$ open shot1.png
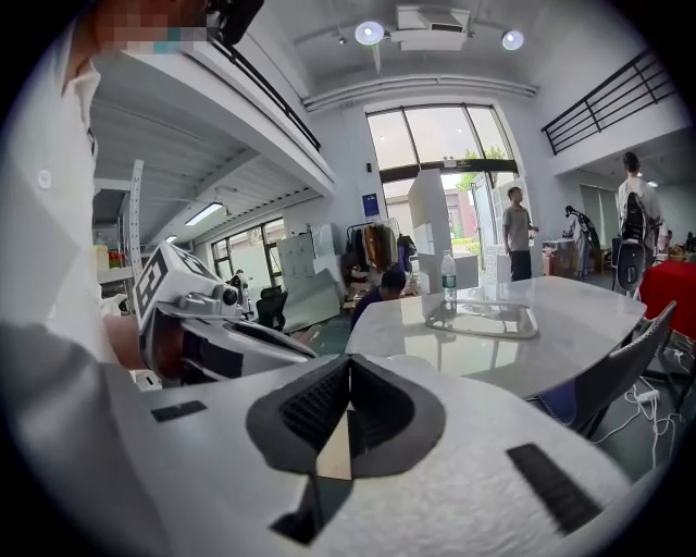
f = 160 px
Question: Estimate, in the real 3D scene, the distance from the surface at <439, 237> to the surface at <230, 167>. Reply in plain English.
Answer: Straight line: 2.99 m.

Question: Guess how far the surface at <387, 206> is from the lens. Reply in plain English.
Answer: Approximately 3.56 m.

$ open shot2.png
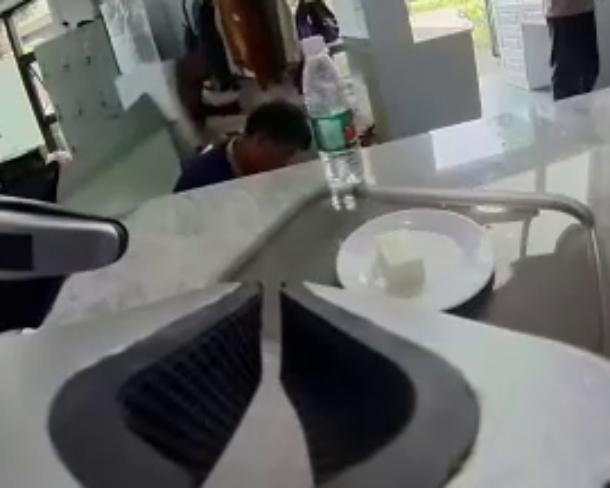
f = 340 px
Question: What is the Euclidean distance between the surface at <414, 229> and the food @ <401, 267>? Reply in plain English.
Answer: It comes to 0.09 m.

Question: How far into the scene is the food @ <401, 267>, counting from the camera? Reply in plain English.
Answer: Roughly 0.33 m from the viewpoint.

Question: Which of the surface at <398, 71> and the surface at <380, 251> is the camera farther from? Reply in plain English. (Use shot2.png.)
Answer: It's the surface at <398, 71>.

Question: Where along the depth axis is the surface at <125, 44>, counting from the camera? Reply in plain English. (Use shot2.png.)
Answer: 2.32 m from the camera.

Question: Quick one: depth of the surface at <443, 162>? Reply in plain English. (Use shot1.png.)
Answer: Looks like 3.04 m.

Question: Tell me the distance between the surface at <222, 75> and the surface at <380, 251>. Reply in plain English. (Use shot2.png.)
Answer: Straight line: 2.64 m.

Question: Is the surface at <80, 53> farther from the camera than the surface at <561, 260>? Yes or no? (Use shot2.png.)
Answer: Yes

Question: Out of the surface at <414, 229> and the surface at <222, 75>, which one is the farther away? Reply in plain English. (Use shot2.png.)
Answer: Looks like the surface at <222, 75>.

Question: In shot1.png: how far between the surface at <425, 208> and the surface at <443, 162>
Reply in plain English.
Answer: Roughly 2.32 m in a straight line.

